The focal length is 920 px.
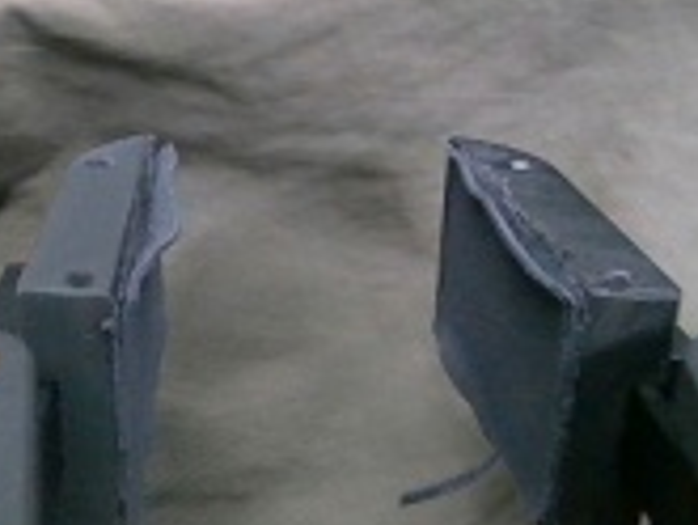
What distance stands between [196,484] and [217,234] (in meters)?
0.028

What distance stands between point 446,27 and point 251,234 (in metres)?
0.040

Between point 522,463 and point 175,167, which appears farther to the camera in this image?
point 175,167

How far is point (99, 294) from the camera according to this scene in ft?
0.225

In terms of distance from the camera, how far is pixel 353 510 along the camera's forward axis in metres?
0.098

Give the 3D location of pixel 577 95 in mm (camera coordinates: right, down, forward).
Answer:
(31, -23, 130)

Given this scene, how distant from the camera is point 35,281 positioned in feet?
0.228

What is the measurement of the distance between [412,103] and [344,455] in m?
0.045

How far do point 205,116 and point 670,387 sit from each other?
59 millimetres

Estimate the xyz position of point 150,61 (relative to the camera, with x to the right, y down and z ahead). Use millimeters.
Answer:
(-23, -23, 102)

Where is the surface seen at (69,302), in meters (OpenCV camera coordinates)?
(-0.021, 0.003, 0.068)

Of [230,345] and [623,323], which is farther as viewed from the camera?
[230,345]

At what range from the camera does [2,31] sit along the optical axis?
0.096 m

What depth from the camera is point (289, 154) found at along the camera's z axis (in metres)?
0.112

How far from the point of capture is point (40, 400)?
0.068m

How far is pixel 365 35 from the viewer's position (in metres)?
0.115

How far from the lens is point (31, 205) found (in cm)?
10.2

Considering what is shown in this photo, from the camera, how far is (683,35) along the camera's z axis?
13.9 cm

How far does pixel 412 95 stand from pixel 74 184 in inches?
2.00
